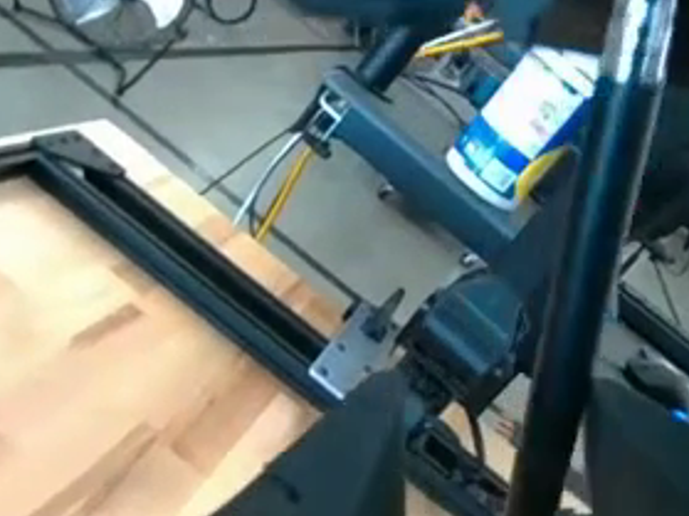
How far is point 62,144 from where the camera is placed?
70.6 centimetres

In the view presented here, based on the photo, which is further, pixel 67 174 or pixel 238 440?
pixel 67 174

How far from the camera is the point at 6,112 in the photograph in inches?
98.62

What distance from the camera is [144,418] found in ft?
1.76

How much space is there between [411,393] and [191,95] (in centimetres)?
304.0

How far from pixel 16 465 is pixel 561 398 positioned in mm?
416

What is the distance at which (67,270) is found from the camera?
2.010 feet

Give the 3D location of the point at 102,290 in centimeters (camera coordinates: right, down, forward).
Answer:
(-17.8, 2.4, 61.8)

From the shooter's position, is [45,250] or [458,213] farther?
[458,213]

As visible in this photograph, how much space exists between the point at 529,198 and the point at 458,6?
824 mm

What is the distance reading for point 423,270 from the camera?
344.3 centimetres

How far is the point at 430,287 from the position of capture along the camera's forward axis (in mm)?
3328

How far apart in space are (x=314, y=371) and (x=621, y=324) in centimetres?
68.2

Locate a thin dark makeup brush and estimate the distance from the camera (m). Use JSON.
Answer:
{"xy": [586, 243], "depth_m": 0.092}

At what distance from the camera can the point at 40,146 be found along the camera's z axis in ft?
2.26

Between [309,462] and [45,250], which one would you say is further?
[45,250]

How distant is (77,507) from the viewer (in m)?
0.45

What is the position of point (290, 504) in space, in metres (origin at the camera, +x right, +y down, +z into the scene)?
(-0.004, 0.021, 0.069)
